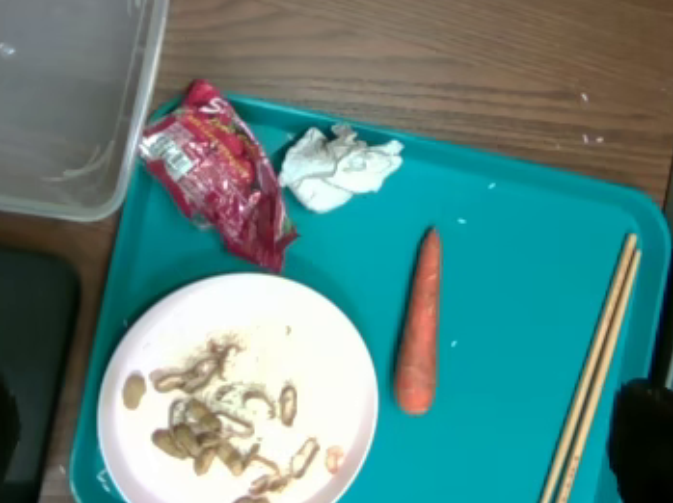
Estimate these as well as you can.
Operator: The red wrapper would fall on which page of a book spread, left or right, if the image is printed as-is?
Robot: left
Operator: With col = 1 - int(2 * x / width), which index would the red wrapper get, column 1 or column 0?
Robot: column 1
